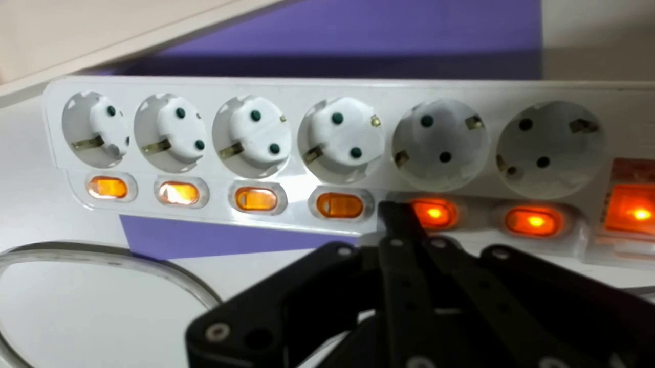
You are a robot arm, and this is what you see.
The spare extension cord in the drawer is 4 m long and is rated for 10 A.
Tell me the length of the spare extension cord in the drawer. The spare extension cord is 4 m long.
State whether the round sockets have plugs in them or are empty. The round sockets are all empty.
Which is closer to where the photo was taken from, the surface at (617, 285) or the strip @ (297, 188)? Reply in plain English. Weighing the surface at (617, 285) against the strip @ (297, 188) for camera distance, the nearer is the strip @ (297, 188).
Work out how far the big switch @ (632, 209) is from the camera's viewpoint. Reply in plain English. From where the picture was taken, the big switch @ (632, 209) is about 15.0 cm away.
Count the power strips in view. One power strip
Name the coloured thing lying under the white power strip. A purple sheet
